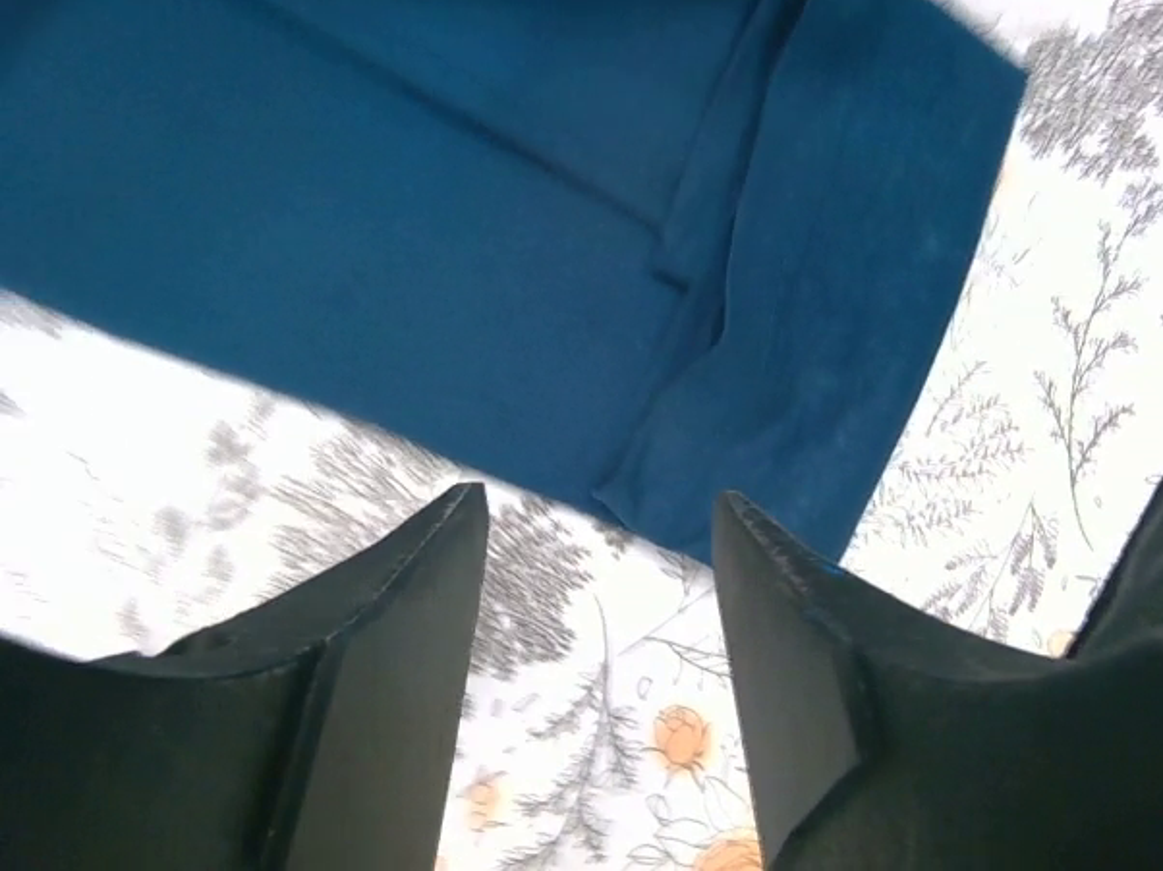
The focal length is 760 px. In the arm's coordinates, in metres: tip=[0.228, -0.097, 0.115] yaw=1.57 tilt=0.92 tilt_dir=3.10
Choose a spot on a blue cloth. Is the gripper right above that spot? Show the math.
Blue cloth: at (611, 223)
Where the gripper would land: (582, 481)
Error right in the image ≈ 0.009 m
Error up in the image ≈ 0.084 m
Image right, in the arm's axes = (cos(yaw), sin(yaw)) = (cos(1.57), sin(1.57)) = (0.001, 1.000)
Image up, in the arm's axes = (-sin(yaw), cos(yaw)) = (-1.000, 0.001)
Move = error right × image right + error up × image up = 0.009 × (0.001, 1.000) + 0.084 × (-1.000, 0.001) = (-0.084, 0.009) m
New position = tip + move = (0.228, -0.097) + (-0.084, 0.009) = (0.144, -0.088) m
Length of the move = √((-0.084)² + 0.009²) = 0.084 m
Lined up (within 0.02 m)? 0.084 ≥ 0.02, so no
